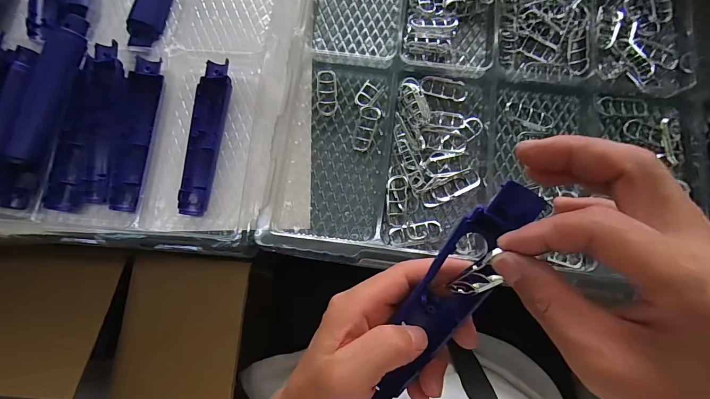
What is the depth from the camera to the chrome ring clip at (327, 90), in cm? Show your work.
Edges: (327, 70), (327, 116)
Actual span across the view ≈ 5.1 cm
Span in the image = 116 - 70 = 46 px
Focal length ≈ 350 px
Distance = focal length × actual span / span in the image = 350 × 5.1 / 46 = 38.8 cm
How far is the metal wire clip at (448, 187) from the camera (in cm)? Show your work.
Edges: (422, 202), (479, 175)
Actual span across the view ≈ 6.5 cm
Span in the image = √((479 - 422)² + (202 - 175)²) = 63 px
Distance = focal length × actual span / span in the image = 350 × 6.5 / 63 = 36.1 cm
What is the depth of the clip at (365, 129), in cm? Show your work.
Edges: (372, 106), (360, 152)
Actual span across the view ≈ 5.2 cm
Span in the image = √((372 - 360)² + (152 - 106)²) = 48 px
Distance = focal length × actual span / span in the image = 350 × 5.2 / 48 = 37.9 cm
